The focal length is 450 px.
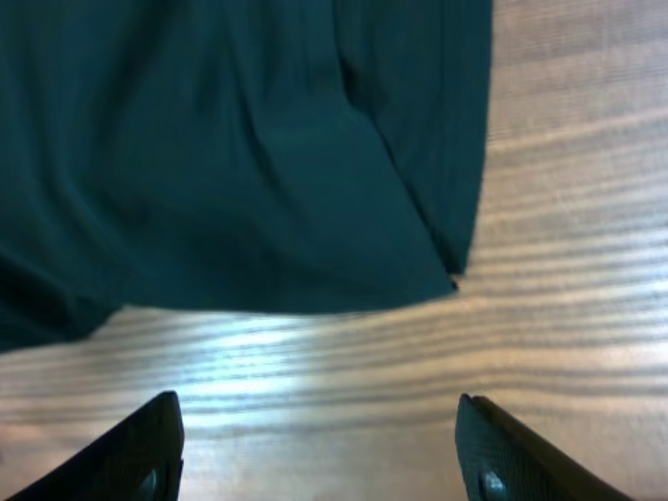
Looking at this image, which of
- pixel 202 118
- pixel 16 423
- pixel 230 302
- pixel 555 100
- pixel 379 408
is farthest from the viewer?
pixel 16 423

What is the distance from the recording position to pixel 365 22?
0.599ft

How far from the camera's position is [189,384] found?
0.276 m

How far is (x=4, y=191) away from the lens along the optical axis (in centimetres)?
24.2

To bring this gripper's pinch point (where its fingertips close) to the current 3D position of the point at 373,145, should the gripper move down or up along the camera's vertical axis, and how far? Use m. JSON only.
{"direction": "up", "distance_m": 0.081}

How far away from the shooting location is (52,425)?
31.6cm

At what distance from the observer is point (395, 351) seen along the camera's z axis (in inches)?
9.43

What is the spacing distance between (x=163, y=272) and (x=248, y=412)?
0.104 metres

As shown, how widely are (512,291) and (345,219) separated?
86 mm

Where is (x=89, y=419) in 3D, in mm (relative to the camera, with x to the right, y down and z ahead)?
(-167, 116, 306)

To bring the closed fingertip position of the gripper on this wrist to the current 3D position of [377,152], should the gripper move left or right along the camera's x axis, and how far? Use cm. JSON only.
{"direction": "right", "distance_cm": 2.0}

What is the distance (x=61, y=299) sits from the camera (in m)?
0.255

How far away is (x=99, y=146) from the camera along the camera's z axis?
222 millimetres

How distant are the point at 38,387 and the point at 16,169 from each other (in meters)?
0.156

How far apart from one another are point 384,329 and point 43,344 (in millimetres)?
202

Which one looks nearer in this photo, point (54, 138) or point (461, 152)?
point (461, 152)

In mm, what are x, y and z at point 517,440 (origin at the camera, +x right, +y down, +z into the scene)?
(29, 30, 71)

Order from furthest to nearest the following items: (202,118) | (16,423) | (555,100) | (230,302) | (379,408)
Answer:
(16,423) → (379,408) → (230,302) → (202,118) → (555,100)

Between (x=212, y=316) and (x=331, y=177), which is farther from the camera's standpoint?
(x=212, y=316)

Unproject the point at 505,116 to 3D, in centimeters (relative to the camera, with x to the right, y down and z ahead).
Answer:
(7.1, -5.6, 18.7)

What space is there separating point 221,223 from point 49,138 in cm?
10.0

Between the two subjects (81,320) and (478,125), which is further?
(81,320)

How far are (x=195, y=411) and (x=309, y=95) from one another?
0.674ft

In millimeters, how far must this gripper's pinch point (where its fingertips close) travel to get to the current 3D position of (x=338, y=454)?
201

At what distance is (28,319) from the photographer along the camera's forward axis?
0.260 meters

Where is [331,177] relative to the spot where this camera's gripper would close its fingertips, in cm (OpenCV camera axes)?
(0.0, -6.8, 11.1)

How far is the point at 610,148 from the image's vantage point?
7.23 inches
